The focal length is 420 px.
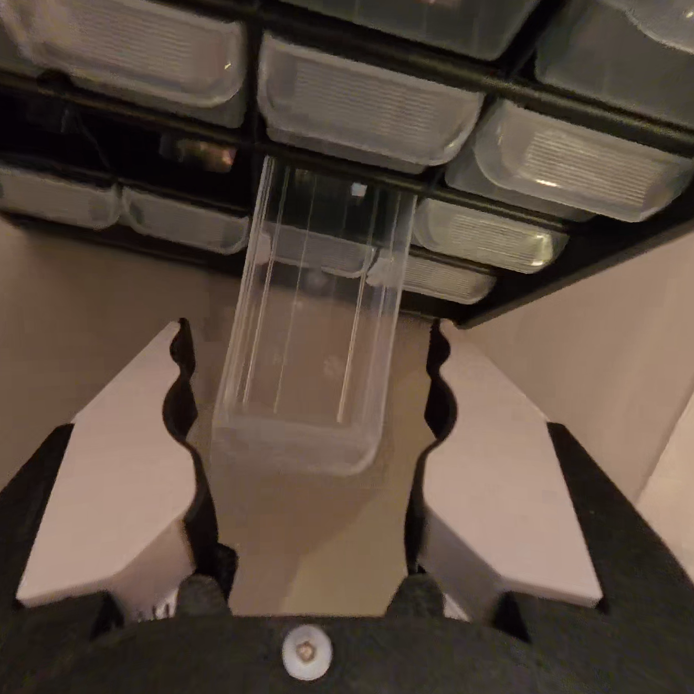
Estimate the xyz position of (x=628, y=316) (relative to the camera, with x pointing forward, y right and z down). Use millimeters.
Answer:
(293, 179, -18)

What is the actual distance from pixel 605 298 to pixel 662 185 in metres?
0.189

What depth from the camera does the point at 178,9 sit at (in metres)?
0.096

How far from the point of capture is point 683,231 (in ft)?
0.421

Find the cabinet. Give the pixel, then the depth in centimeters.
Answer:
[507, 240], 16.4 centimeters

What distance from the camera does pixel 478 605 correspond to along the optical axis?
6.7 centimetres

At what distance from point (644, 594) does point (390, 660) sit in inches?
1.54

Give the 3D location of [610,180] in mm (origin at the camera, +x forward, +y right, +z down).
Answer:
(119, 68, -43)

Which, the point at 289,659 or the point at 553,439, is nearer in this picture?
the point at 289,659

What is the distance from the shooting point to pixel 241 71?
0.107 meters

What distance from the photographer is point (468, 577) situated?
0.067 metres

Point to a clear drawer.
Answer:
(310, 336)

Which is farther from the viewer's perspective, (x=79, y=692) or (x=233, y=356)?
(x=233, y=356)

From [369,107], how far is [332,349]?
0.077 meters

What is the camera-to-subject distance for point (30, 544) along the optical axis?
0.195 feet

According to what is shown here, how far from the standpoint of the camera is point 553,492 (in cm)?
7.7

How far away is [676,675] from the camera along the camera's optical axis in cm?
5.4

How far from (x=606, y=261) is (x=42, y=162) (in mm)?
218
